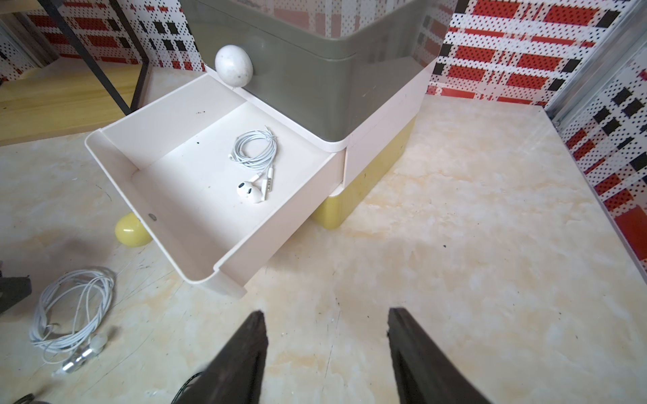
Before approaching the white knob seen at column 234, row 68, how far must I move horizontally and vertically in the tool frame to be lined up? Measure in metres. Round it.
left by 0.07 and up by 0.09
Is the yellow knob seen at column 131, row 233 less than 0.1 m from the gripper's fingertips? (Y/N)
N
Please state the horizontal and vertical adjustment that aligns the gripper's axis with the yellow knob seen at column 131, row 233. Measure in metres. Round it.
left by 0.16 and down by 0.02
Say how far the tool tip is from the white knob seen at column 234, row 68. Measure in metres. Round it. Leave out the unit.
0.19
